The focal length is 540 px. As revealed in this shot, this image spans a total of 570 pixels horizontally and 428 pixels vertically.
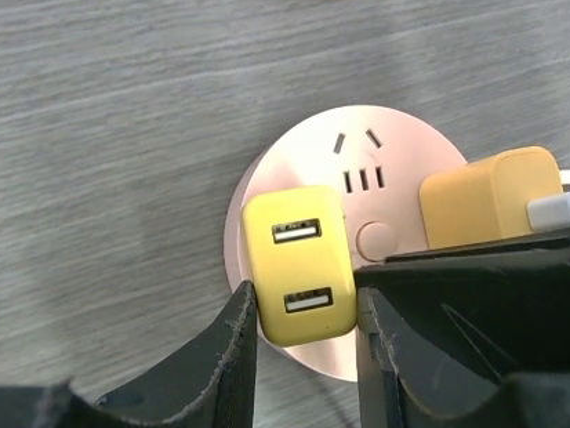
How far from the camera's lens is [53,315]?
0.191 meters

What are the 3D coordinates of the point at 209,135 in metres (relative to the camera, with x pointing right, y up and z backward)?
(-0.028, 0.030, -0.210)

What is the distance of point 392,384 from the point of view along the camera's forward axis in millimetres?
82

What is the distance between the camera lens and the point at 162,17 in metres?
0.210

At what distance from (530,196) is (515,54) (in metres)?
0.119

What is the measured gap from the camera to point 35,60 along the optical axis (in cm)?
19.8

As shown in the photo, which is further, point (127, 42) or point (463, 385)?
point (127, 42)

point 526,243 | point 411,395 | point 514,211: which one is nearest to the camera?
point 411,395

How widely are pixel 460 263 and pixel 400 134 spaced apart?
0.073 m

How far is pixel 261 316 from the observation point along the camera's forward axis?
5.38 inches

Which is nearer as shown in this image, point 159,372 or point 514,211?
point 159,372

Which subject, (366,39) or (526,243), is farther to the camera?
(366,39)

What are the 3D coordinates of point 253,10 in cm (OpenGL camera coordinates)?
(-1.2, 8.1, -21.9)

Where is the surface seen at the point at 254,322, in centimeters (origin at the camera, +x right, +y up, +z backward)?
(-0.7, -2.5, -12.5)

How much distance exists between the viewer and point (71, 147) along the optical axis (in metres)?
0.198

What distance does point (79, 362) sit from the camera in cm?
19.1

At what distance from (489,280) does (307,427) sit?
11.4 cm

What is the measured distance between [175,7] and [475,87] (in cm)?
13.3

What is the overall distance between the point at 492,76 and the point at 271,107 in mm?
106

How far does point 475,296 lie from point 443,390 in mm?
58

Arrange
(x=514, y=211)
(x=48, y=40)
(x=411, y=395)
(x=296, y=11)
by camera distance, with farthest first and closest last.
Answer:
(x=296, y=11) → (x=48, y=40) → (x=514, y=211) → (x=411, y=395)

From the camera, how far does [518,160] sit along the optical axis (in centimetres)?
15.8

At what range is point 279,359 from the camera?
0.208 metres
